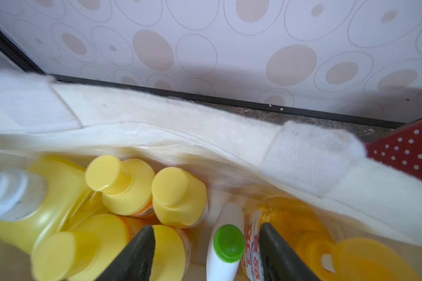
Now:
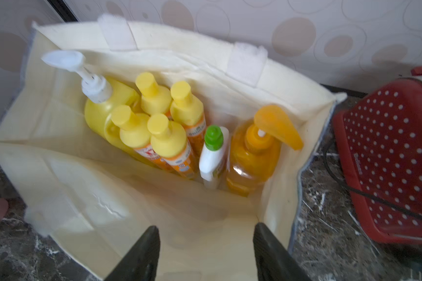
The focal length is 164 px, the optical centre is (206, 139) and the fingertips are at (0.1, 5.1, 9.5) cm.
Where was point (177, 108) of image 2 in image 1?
[168, 210]
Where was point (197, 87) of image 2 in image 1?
[194, 163]
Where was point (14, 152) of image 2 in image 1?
out of view
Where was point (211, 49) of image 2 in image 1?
[231, 131]
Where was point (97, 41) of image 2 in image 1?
out of view
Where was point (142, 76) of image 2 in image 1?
[97, 167]
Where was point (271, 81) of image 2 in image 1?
[363, 193]
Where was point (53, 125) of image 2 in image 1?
out of view
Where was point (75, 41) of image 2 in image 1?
out of view
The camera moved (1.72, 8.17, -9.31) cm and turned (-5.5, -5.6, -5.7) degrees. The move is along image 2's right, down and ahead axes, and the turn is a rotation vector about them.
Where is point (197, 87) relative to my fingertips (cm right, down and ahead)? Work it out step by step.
In image 1: (194, 163)
Lens distortion: small, but non-square pixels can throw off triangulation
Depth by eye ≈ 25.6 cm
Right of the camera ≈ -1.4 cm
Down from the camera ≈ -7.6 cm
From the fingertips = (right, down, depth) - fingertips = (-1.4, -7.6, 25.6) - (0.1, 5.1, 9.5) = (-1.5, -12.7, 16.1) cm
Between the fingers? no
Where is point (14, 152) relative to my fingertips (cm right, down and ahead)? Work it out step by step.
In image 1: out of view, so can't triangulate
Depth by eye ≈ 17.6 cm
Right of the camera = (x - centre x) * depth / focal length = (14 - 206) * 17.6 / 164 = -20.6 cm
Down from the camera = (y - centre y) * depth / focal length = (152 - 139) * 17.6 / 164 = 1.4 cm
From the fingertips = (right, down, depth) - fingertips = (-20.6, 1.4, 17.6) - (0.1, 5.1, 9.5) = (-20.7, -3.7, 8.1) cm
Between the fingers? no
